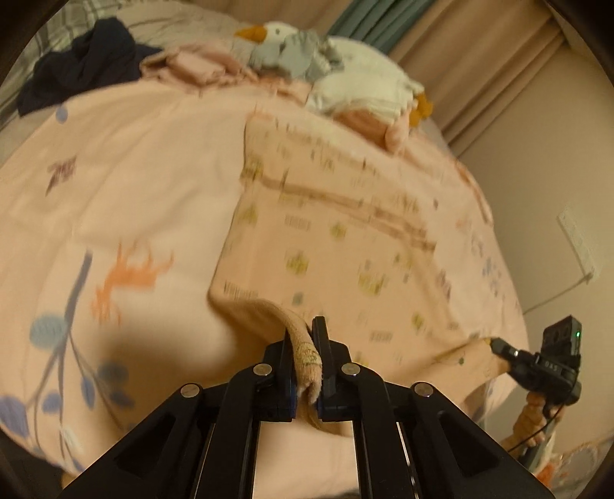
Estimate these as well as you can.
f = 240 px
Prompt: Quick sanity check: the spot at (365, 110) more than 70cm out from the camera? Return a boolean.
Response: false

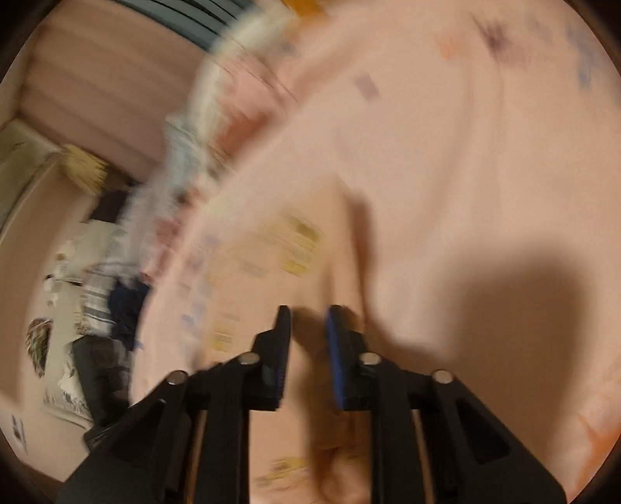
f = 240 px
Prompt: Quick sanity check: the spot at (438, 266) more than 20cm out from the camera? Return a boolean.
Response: false

